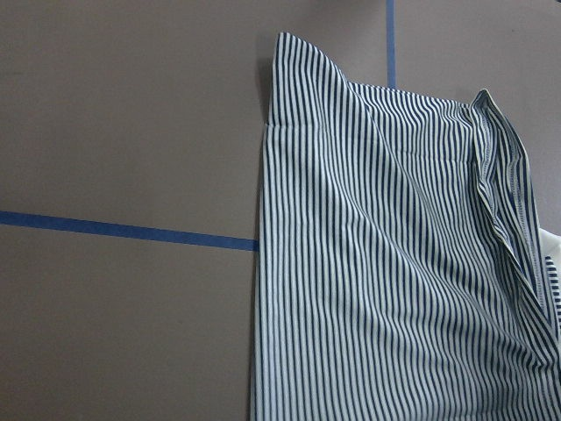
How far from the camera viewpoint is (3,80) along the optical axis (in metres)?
0.33

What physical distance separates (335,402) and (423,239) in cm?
17.5

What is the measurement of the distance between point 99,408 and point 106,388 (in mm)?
14

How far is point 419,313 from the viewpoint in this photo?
380mm

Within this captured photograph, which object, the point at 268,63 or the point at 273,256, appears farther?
the point at 268,63

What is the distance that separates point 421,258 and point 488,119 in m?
0.20

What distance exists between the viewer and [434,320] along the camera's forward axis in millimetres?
383

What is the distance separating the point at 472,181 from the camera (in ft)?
1.44

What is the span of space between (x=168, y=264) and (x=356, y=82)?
26.8cm

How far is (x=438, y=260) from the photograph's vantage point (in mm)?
401

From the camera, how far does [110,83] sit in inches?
13.83

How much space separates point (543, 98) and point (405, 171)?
250 mm

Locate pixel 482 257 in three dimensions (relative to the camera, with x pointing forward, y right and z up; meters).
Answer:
(0.415, 0.205, -0.045)

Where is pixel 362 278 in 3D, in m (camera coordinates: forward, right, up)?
(0.373, 0.074, -0.060)

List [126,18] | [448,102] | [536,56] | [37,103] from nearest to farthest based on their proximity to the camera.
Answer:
[37,103] → [126,18] → [448,102] → [536,56]

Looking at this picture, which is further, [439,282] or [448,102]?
[448,102]

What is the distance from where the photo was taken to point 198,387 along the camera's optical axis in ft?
1.03

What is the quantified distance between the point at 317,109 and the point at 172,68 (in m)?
0.14

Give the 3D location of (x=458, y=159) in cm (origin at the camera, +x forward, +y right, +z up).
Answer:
(43.9, 19.1, 5.8)

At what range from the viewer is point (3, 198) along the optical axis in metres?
0.31

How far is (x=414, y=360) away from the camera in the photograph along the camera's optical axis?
1.210 ft

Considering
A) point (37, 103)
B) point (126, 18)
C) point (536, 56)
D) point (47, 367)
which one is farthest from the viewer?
point (536, 56)

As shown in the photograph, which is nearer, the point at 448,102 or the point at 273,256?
the point at 273,256
